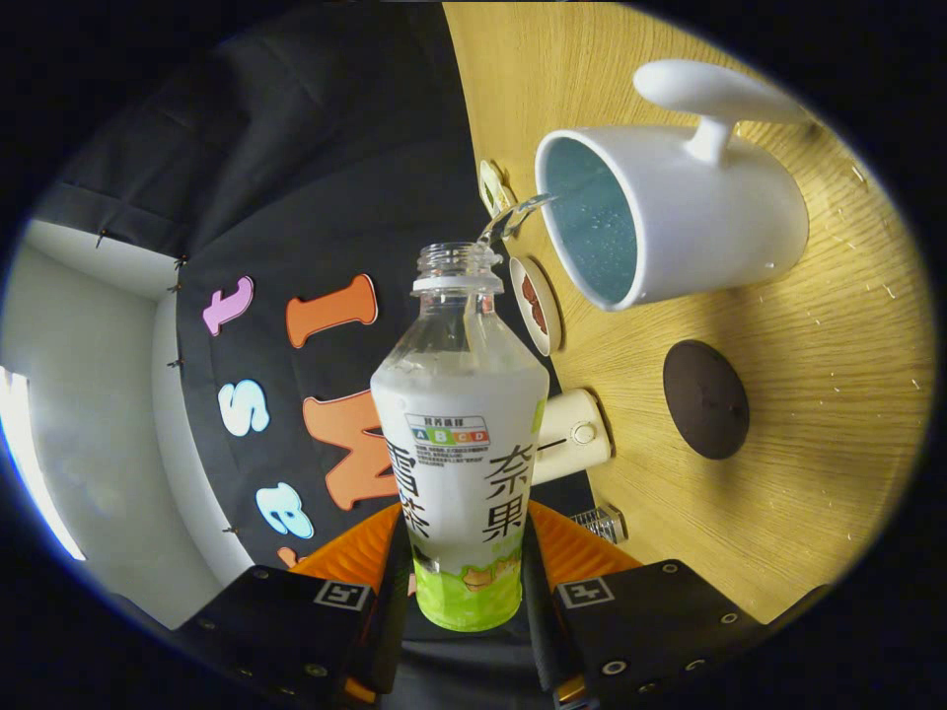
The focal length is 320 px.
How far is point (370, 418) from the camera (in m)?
0.73
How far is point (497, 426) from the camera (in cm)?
8.6
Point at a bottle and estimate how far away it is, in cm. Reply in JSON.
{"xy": [463, 433], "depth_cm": 8.5}
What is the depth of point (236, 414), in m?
0.82
